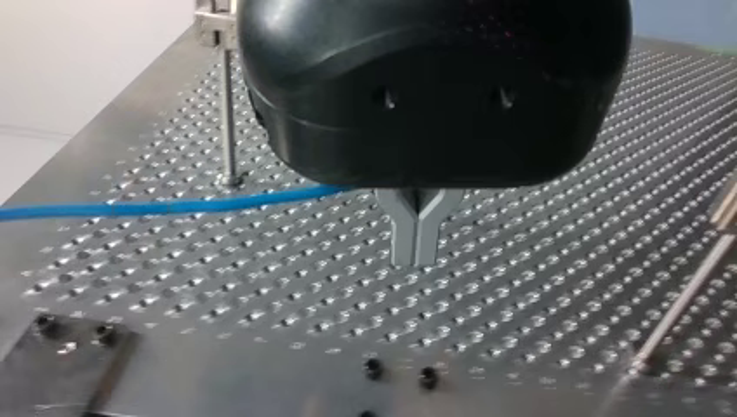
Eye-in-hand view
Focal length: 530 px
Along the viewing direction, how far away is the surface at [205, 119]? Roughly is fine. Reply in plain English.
The camera depth at the surface at [205, 119] is 47 centimeters.
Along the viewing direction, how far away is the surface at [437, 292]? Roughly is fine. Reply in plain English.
The camera depth at the surface at [437, 292] is 34 centimeters.
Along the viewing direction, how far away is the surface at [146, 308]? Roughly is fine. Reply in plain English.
The camera depth at the surface at [146, 308] is 30 centimeters.
